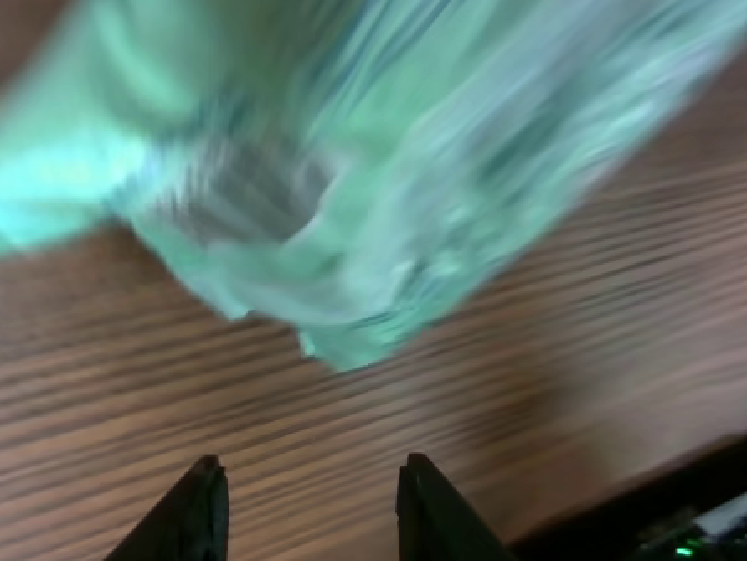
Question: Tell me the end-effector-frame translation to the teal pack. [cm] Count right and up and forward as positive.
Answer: (+0.5, +5.4, +2.7)

